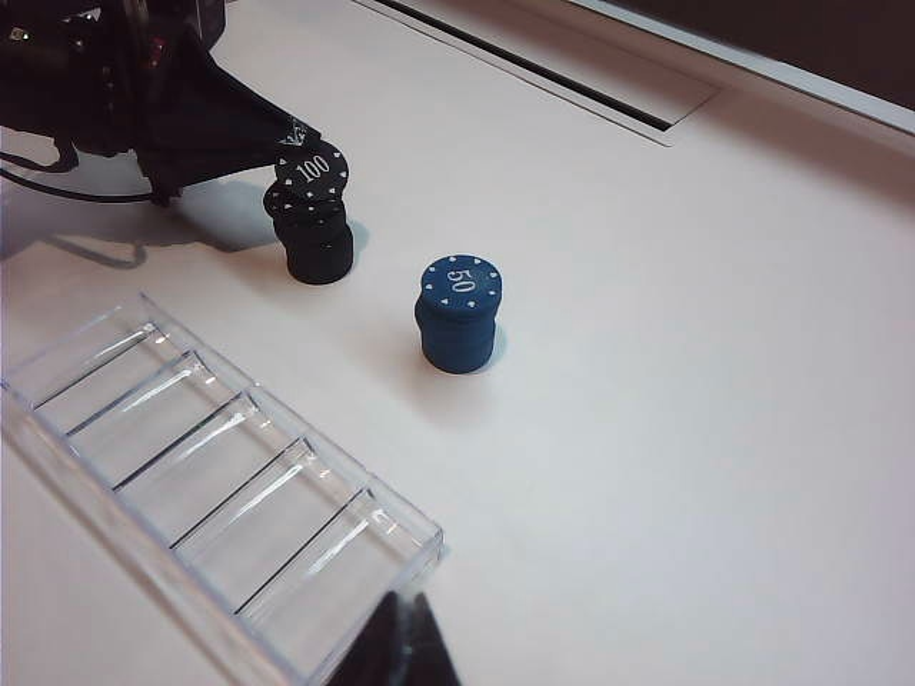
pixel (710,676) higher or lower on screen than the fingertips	lower
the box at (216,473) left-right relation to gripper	left
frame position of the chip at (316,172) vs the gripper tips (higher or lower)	higher
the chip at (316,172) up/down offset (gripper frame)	2.6 cm down
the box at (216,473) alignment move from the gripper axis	10.9 cm left, then 12.7 cm down
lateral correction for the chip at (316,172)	left
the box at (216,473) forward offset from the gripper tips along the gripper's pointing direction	16.0 cm
